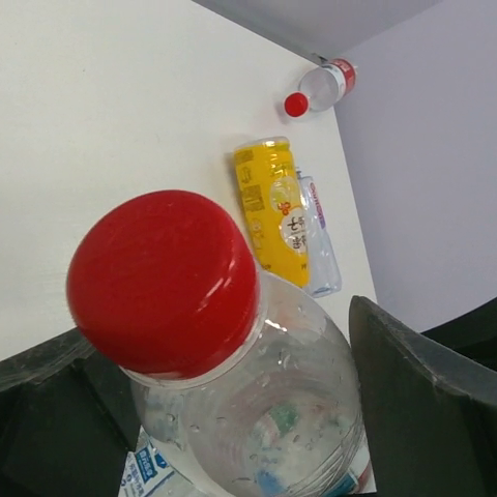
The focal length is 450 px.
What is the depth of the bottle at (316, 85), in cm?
72.0
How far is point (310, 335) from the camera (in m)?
0.11
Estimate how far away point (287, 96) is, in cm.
63.4
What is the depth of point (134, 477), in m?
0.29
